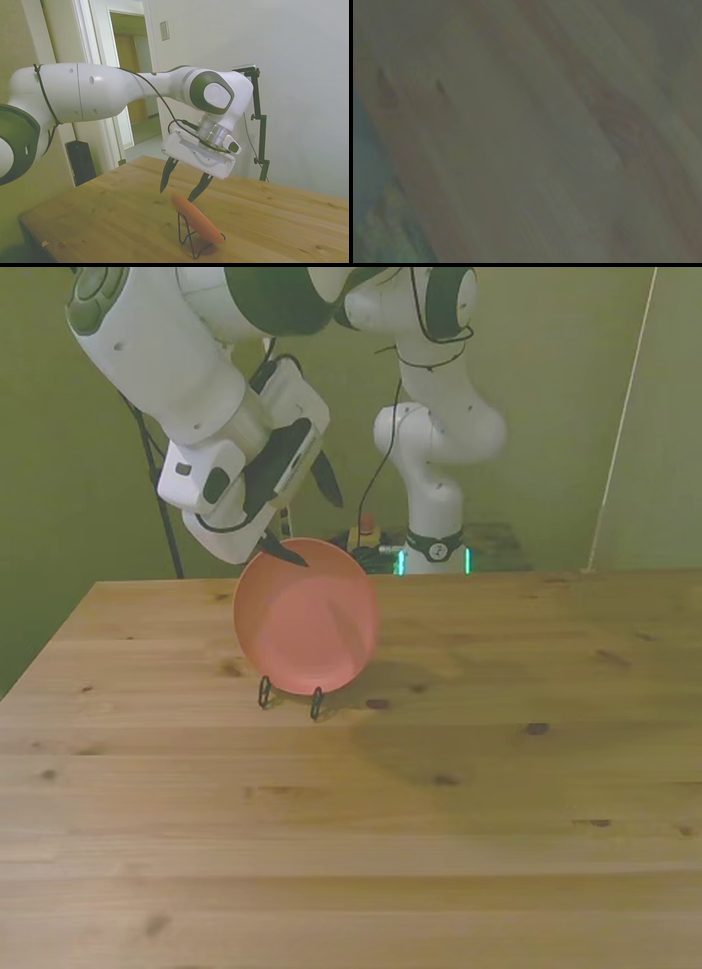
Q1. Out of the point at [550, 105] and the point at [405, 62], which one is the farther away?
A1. the point at [405, 62]

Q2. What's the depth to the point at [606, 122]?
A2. 15.3 inches

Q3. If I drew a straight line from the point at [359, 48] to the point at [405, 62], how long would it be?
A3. 2.7 inches

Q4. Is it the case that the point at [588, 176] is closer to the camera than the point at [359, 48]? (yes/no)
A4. yes

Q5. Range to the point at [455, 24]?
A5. 19.5 inches

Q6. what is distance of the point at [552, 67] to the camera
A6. 16.7 inches

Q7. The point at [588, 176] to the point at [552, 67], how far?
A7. 3.3 inches

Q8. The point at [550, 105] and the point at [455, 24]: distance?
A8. 4.9 inches

